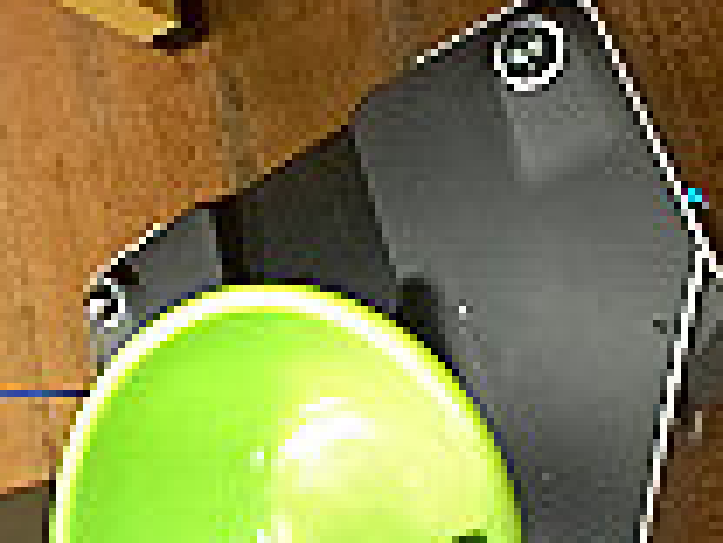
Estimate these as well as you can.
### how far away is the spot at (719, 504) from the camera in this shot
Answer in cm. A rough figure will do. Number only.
64

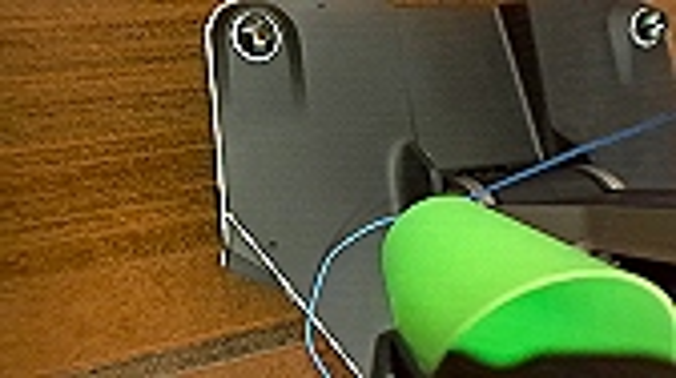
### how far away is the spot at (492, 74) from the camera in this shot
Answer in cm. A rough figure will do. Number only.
48

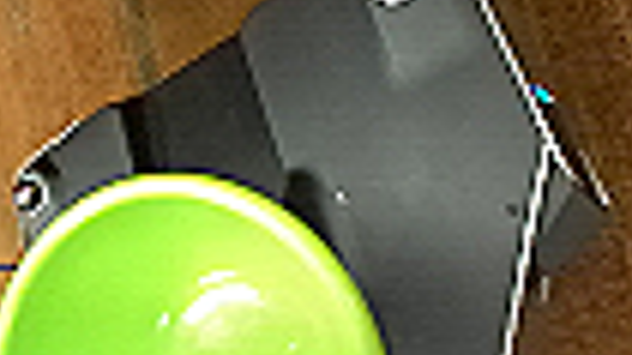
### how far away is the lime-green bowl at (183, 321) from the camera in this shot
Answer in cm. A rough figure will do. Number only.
16

